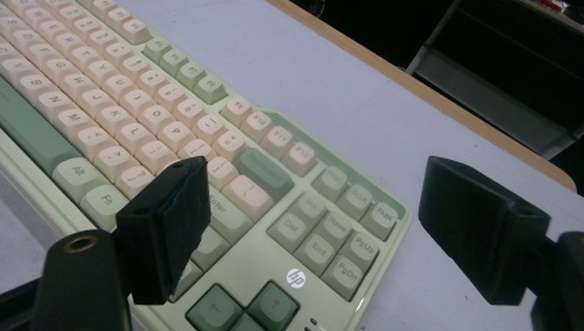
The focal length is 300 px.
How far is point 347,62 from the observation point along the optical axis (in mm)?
392

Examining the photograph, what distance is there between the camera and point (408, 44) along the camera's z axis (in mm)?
1539

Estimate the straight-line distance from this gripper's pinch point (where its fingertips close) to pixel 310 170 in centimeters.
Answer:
9.0

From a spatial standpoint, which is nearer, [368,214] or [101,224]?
[101,224]

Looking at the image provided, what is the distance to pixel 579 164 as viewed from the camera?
53.05 inches

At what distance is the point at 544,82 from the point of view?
1.306 metres

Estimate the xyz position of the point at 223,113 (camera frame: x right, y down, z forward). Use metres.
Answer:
(-0.047, -0.036, 0.211)

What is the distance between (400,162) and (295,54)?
182 millimetres

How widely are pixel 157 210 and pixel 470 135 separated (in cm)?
39.1

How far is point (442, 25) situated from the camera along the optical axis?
4.602ft

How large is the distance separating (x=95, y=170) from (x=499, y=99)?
5.602ft

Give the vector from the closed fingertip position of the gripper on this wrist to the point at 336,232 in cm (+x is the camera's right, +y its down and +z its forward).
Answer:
(1.7, 3.1, 5.7)

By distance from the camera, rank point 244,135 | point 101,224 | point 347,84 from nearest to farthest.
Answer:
point 101,224
point 244,135
point 347,84

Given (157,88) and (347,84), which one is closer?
(157,88)

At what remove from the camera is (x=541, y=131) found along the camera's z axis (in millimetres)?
1383

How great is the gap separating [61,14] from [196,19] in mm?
150

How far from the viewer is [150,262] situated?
0.215ft

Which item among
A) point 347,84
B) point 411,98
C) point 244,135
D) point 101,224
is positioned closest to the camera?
point 101,224

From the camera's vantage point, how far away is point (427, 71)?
5.022 feet

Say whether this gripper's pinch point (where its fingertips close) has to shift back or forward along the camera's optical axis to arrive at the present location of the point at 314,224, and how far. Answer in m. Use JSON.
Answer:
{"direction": "forward", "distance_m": 0.062}

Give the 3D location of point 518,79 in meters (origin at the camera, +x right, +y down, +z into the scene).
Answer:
(1.035, -0.391, 1.353)

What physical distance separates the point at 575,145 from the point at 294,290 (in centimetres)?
173.2

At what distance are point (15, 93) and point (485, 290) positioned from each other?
24.3 centimetres

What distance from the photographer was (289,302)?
14.1cm

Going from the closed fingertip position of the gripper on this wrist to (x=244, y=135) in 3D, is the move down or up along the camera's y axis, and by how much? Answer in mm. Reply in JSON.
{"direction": "up", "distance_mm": 26}

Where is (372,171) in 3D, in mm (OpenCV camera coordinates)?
(72, 6, 268)

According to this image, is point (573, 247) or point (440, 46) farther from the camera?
point (440, 46)
